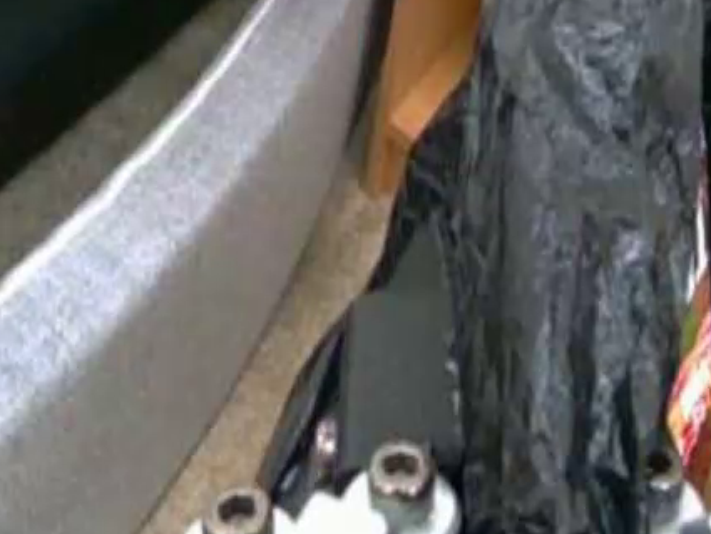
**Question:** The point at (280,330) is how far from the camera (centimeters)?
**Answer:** 63.7

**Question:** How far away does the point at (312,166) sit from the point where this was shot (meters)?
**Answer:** 0.606

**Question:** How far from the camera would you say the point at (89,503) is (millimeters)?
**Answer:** 455

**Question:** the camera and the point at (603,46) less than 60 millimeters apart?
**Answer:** No.

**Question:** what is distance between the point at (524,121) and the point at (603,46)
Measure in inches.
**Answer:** 0.6

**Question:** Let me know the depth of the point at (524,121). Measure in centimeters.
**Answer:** 10.4

